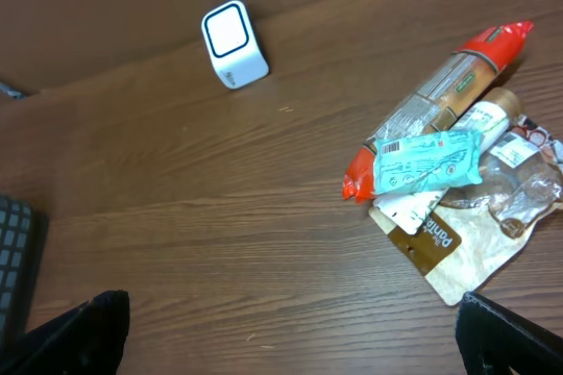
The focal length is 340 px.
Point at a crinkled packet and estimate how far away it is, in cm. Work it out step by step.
Pixel: (542, 177)
Edges: (410, 259), (559, 141)
Apparent size = sqrt((559 - 410)^2 + (259 - 141)^2) = 190 px
True size: about 22.1 cm
Distance from the camera = focal length * true size / apparent size = 340 * 22.1 / 190 = 39.5 cm
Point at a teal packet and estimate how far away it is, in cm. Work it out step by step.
Pixel: (424, 163)
Edges: (374, 167), (478, 156)
Apparent size = sqrt((478 - 374)^2 + (167 - 156)^2) = 105 px
True size: about 11.7 cm
Distance from the camera = focal length * true size / apparent size = 340 * 11.7 / 105 = 37.9 cm
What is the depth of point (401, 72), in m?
0.53
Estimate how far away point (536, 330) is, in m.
0.07
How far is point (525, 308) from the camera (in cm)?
36.8
